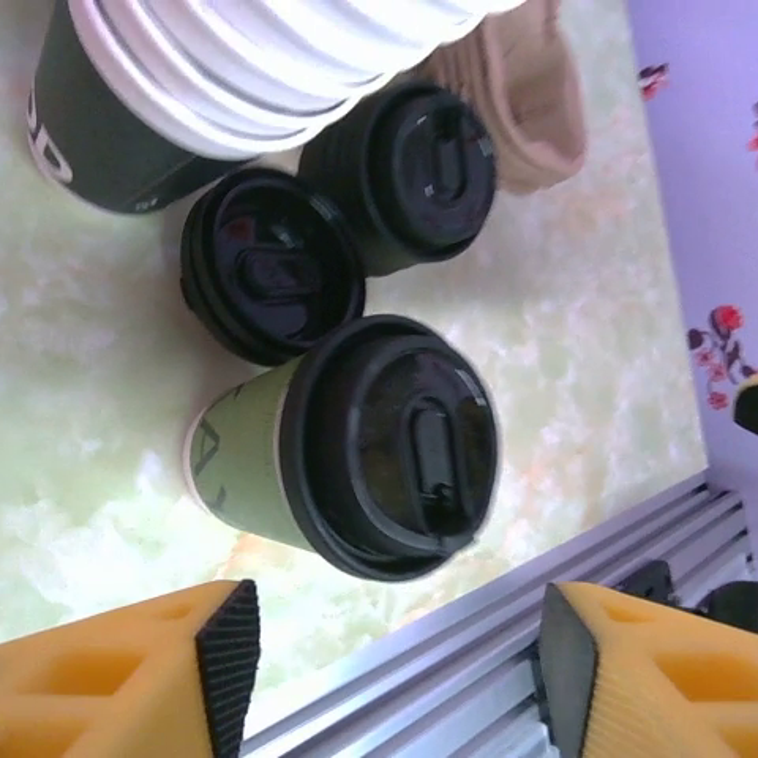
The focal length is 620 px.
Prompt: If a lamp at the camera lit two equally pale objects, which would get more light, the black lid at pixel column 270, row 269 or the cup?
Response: the cup

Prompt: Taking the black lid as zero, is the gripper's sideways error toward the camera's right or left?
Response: right

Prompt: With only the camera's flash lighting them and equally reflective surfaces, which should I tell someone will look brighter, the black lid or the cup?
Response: the cup

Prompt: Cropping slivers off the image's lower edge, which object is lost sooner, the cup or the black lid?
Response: the cup

